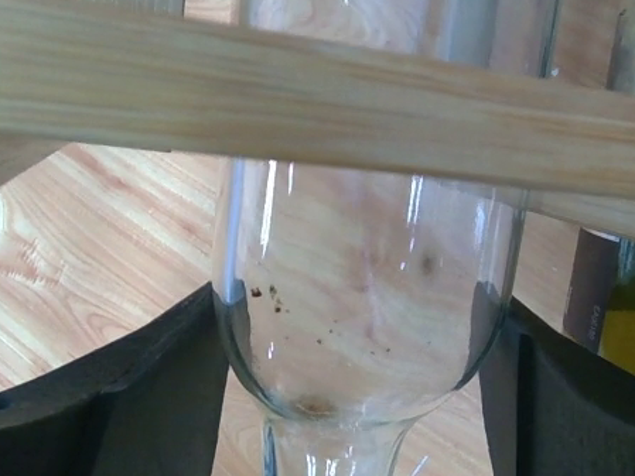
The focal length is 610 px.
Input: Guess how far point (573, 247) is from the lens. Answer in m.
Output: Approx. 0.231 m
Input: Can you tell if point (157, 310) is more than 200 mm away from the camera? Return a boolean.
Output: True
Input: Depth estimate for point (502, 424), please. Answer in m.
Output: Approx. 0.113 m
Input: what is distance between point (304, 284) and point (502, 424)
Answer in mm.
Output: Approx. 48 mm
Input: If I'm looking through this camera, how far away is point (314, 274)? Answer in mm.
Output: Approx. 101 mm
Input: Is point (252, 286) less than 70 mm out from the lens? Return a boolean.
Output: False
